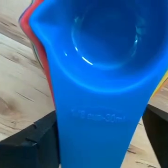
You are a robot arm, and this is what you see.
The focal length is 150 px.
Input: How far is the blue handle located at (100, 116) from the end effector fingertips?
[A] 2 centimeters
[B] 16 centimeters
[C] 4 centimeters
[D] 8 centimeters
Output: [C]
